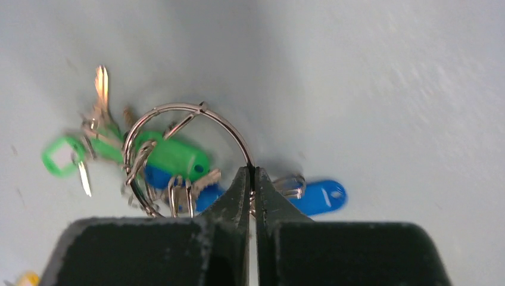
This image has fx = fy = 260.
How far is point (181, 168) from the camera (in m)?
0.163
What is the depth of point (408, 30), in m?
0.113
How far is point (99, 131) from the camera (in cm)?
17.6
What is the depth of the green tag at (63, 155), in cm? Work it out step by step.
Actual size ≈ 2.6 cm
Edges: (53, 142), (76, 170)
Apparent size = sqrt((76 - 53)^2 + (170 - 142)^2) = 36 px
Distance from the camera = focal length * actual size / apparent size = 260 * 2.6 / 36 = 18.8 cm
